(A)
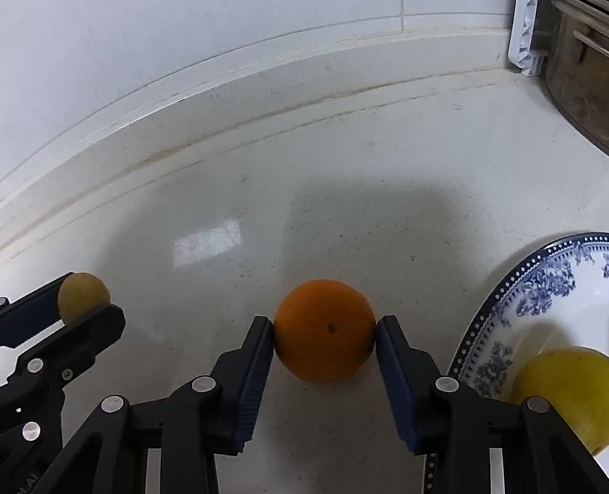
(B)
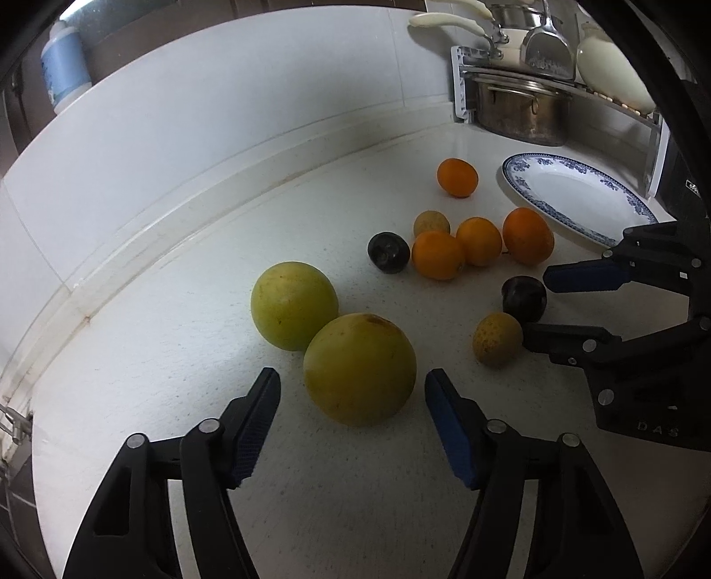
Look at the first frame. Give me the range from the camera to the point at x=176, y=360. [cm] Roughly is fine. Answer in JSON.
{"value_cm": 14}

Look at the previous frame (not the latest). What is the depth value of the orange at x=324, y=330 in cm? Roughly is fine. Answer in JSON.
{"value_cm": 11}

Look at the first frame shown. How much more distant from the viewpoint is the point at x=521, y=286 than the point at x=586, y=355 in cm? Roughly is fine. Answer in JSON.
{"value_cm": 5}

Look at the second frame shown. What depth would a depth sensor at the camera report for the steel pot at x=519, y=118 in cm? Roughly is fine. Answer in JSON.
{"value_cm": 31}

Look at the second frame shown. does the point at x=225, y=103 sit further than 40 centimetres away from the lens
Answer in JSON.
{"value": false}

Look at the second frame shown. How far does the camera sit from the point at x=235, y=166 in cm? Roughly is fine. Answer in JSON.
{"value_cm": 28}

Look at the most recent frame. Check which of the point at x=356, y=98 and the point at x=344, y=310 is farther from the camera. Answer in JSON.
{"value": "point at x=356, y=98"}

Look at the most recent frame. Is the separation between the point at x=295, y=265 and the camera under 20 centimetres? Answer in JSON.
{"value": true}

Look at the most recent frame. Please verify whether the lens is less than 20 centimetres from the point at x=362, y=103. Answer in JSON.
{"value": false}

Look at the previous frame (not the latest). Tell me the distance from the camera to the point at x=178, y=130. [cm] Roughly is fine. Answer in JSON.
{"value_cm": 23}

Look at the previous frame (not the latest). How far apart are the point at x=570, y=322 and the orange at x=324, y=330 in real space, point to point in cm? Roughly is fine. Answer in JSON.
{"value_cm": 12}

